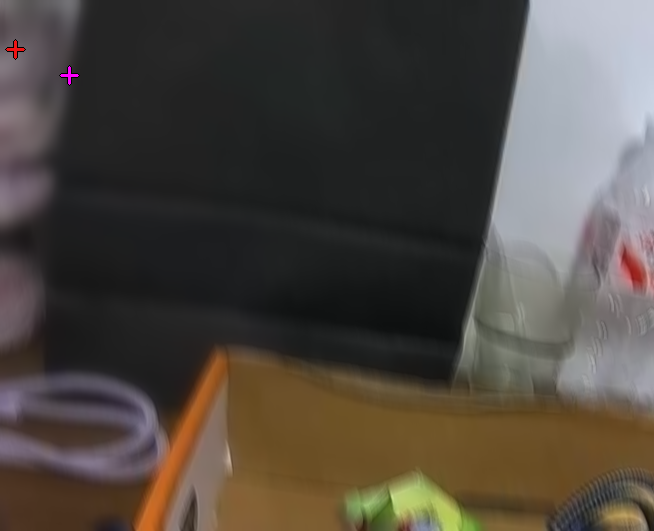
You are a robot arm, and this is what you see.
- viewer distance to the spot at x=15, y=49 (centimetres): 37.6
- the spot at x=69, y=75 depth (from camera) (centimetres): 35.9
